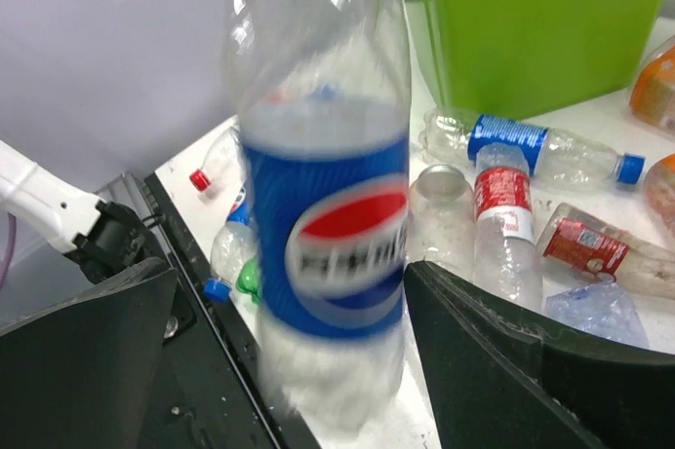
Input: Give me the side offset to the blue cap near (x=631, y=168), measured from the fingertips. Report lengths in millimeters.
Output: 344 mm right
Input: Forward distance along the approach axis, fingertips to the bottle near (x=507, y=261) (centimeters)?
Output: approximately 13.2 cm
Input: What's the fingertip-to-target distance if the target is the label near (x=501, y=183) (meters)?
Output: approximately 0.342 m
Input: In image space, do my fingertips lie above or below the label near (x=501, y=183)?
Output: below
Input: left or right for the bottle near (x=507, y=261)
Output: right
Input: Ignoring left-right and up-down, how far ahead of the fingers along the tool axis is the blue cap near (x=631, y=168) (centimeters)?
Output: approximately 22.6 cm
